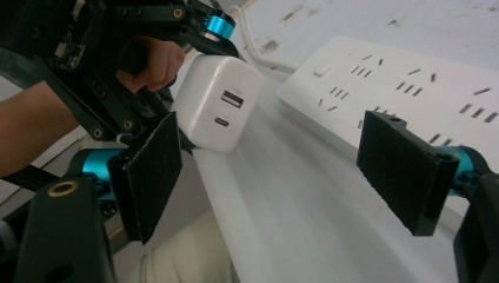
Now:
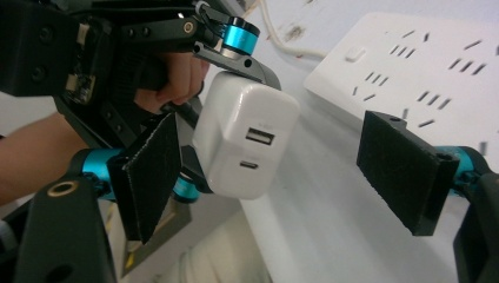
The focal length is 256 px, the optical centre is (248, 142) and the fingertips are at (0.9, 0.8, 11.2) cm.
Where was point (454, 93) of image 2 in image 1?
[399, 110]
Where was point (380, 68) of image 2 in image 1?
[342, 85]
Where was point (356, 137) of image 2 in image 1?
[320, 144]
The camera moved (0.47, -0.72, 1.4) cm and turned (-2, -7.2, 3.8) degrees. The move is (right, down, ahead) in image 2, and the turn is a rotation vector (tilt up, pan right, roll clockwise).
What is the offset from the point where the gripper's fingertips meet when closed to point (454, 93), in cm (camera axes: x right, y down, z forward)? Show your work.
Match in image 1: (399, 110)
Lens distortion: small, but there's too little parallax to triangulate reliably
Depth ~ 13.7 cm
Right of the camera ~ 11.2 cm
Down from the camera ~ -2.6 cm
From the fingertips = (right, down, depth) - fingertips = (11.2, -2.6, 13.7) - (0.9, 0.8, 11.2) = (10.3, -3.4, 2.5) cm
Between the fingers? no
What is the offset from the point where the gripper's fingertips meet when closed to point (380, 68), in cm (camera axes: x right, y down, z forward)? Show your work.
Match in image 1: (342, 85)
Lens distortion: small
Corrected for the turn = (342, 85) rotated by (2, 7.2, -3.8) degrees = (377, 64)
Parallax in y = 64 - 68 = -4 px, too small to triangulate
Depth ~ 17.8 cm
Right of the camera = (x - centre x) * depth / focal length = (380 - 248) * 17.8 / 256 = 9.2 cm
Down from the camera = (y - centre y) * depth / focal length = (68 - 142) * 17.8 / 256 = -5.1 cm
From the fingertips = (right, down, depth) - fingertips = (9.2, -5.1, 17.8) - (0.9, 0.8, 11.2) = (8.3, -5.9, 6.6) cm
Between the fingers? no
